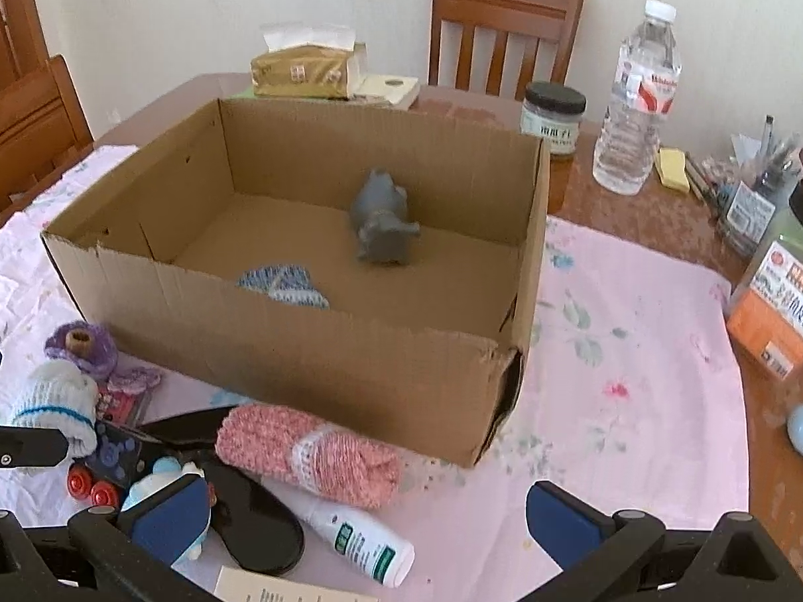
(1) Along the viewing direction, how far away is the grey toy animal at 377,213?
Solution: 357 millimetres
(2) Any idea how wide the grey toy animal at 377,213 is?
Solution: 46 millimetres
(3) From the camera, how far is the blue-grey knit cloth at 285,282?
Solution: 312 millimetres
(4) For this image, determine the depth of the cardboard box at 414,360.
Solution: 209 millimetres
